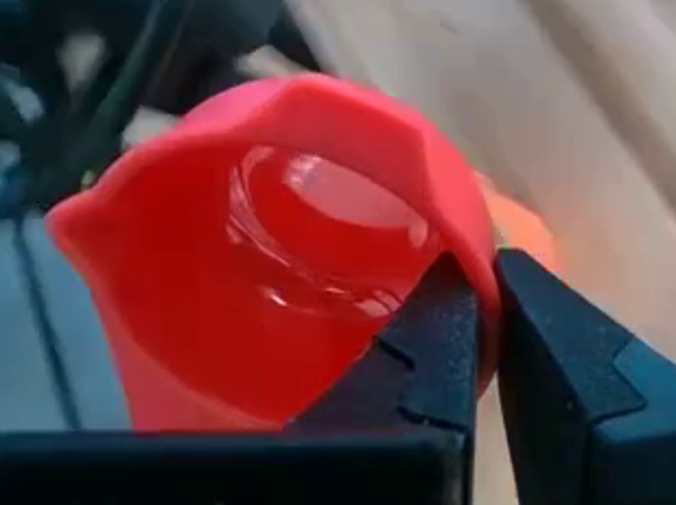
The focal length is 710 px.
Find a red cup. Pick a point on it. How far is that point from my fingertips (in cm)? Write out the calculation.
Where the fingertips would meet: at (488, 280), depth ≈ 10.9 cm
Red cup: at (252, 241), depth ≈ 12.8 cm
Ahead = object depth − fingertip depth = 12.8 − 10.9 = 1.9 cm
Right of the fingertips ≈ -4.1 cm
Down from the fingertips ≈ -0.4 cm
Total distance = √(ahead² + right² + down²) = √(1.9² + (-4.1)² + (-0.4)²) = 4.5 cm
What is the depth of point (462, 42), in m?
0.350
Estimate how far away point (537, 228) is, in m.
0.309
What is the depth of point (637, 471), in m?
0.052
